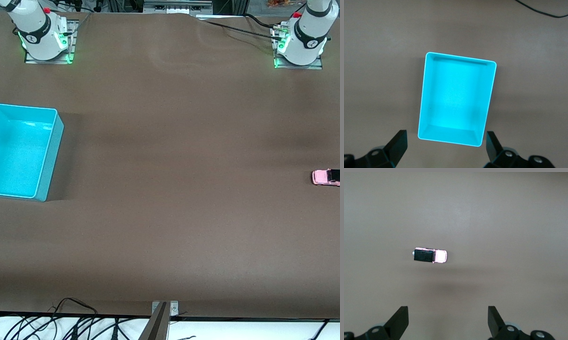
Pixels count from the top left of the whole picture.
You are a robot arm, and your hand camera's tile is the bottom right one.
pixel <515, 194> depth (cm) = 55.7
pixel <515, 194> ↔ pixel <476, 293> distance (cm) = 45.5
pixel <382, 192> to pixel <554, 317> straight line (cm) = 94.9
depth of pixel <476, 293> (cm) = 61.8
depth of pixel <554, 317> (cm) = 63.7
